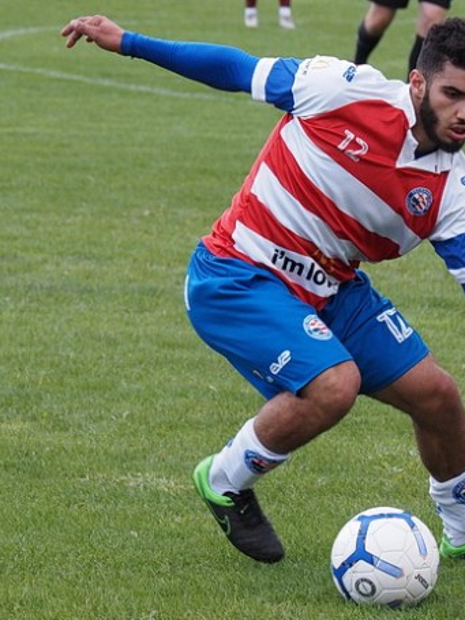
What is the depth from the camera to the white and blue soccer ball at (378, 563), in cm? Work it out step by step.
Opposite edges: (329, 558), (440, 558)
Physical size across the line of sight ~ 32.7 cm
Apparent size = 440 - 329 = 111 px
Focal length ~ 3420 px
Distance = focal length * physical size / apparent size = 3420 * 32.7 / 111 = 1007.5 cm
